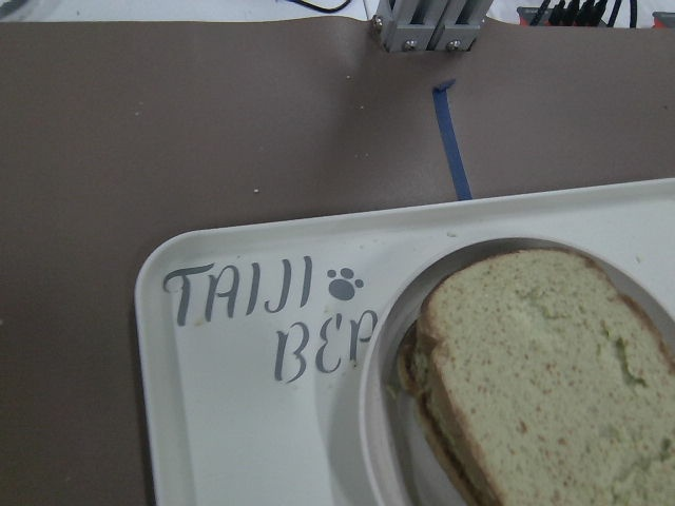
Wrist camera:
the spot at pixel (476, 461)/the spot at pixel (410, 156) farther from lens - The spot at pixel (410, 156).
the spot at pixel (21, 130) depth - 27.2 cm.
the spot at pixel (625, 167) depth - 34.1 cm.
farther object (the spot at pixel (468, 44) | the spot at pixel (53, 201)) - The spot at pixel (468, 44).
